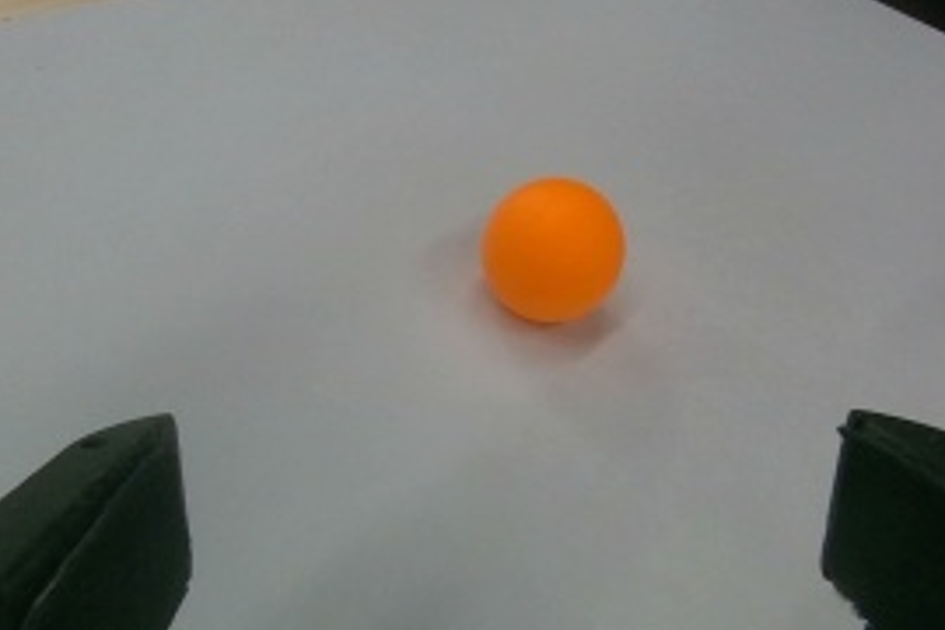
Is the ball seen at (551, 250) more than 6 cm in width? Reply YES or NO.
NO

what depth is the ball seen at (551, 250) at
Its depth is about 19.6 cm.

